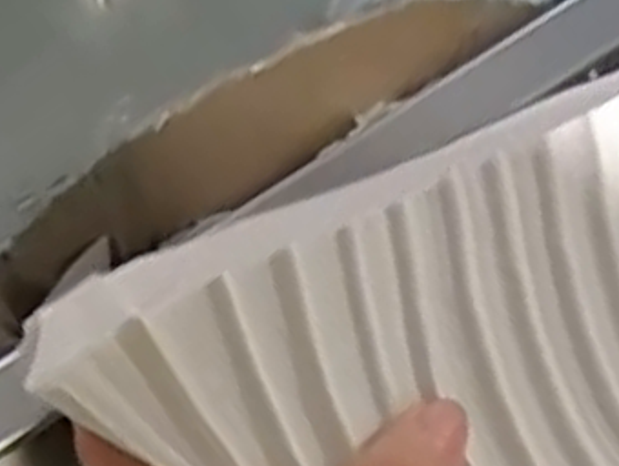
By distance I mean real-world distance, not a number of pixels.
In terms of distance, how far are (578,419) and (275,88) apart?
1.802 ft

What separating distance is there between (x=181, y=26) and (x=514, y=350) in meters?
1.470

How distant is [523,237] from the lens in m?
0.357

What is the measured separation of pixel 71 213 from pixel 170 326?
0.502 metres

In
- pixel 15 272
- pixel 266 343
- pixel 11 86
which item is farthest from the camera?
pixel 11 86

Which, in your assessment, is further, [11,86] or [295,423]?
[11,86]

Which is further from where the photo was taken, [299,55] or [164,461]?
[299,55]

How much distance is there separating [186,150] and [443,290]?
21.91 inches

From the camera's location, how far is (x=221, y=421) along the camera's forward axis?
1.110 ft

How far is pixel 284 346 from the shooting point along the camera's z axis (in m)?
0.339

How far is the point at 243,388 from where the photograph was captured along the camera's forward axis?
338 mm

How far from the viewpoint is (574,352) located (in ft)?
1.182

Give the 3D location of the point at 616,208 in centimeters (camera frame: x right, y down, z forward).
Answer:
(8.6, -0.7, 36.2)

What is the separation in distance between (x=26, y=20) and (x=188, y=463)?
1456 millimetres

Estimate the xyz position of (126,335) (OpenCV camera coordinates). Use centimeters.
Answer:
(-4.6, 2.6, 33.2)

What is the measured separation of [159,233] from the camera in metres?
0.956

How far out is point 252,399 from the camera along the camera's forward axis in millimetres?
338

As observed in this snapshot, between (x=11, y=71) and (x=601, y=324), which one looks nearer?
(x=601, y=324)

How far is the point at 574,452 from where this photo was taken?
0.360 meters

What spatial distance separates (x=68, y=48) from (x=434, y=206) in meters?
1.449

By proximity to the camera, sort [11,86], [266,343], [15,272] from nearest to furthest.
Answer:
[266,343] < [15,272] < [11,86]

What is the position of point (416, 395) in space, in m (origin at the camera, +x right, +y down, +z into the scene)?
(0.028, 0.043, 0.348)

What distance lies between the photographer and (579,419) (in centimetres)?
36.0
